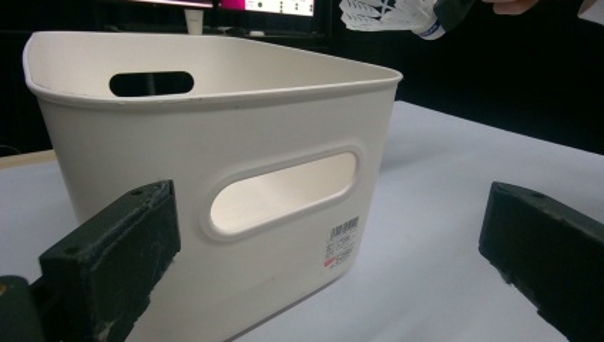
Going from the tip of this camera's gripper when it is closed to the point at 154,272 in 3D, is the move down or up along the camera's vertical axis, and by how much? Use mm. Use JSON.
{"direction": "down", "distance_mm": 19}

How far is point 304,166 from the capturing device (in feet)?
0.96

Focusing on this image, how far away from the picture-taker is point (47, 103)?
0.340 ft

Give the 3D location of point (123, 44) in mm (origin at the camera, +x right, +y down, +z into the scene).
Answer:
(-181, -128, 310)

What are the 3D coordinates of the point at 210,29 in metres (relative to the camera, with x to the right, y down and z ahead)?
(-0.480, -0.741, 1.606)

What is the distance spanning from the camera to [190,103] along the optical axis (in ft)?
0.36

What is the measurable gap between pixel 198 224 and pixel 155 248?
0.06m

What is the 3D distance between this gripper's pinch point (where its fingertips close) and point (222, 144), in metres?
0.05

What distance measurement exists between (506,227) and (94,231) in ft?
0.29

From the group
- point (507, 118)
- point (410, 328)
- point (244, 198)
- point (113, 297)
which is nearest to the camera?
point (113, 297)

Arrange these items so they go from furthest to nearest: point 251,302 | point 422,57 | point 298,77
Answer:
point 422,57 > point 298,77 > point 251,302

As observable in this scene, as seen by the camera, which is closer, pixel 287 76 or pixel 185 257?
pixel 185 257

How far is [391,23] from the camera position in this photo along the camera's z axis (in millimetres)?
233

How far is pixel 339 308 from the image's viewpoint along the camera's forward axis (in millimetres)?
216

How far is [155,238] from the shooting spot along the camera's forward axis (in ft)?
0.26

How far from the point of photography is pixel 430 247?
11.10 inches

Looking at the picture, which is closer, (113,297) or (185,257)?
(113,297)

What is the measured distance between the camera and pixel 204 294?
0.15 meters

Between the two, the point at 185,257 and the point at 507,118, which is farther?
the point at 507,118

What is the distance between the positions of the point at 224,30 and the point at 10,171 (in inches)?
58.70

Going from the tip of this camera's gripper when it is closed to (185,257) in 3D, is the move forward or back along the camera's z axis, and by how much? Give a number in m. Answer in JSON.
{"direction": "forward", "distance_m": 0.024}

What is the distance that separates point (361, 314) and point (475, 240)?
0.15 metres

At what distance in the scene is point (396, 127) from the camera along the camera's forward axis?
0.57 meters

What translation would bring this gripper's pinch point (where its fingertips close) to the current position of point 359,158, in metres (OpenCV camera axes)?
(0.025, -0.015, 0.071)

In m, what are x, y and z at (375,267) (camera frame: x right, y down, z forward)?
(0.060, 0.079, 0.255)

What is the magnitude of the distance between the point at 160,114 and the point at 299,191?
0.21m

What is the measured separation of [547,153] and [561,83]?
1.858 ft
